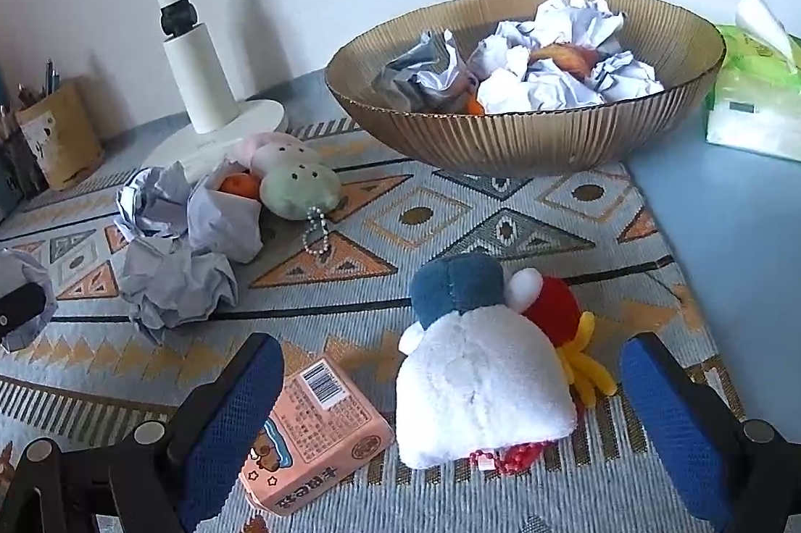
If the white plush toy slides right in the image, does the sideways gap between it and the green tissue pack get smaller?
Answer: yes
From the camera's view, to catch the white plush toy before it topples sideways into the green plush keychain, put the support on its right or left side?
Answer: left
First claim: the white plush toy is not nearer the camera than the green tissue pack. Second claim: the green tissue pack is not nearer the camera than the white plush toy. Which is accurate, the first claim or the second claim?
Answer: the second claim
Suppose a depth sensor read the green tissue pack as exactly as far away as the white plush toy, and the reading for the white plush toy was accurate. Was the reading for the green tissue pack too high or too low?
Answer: too low
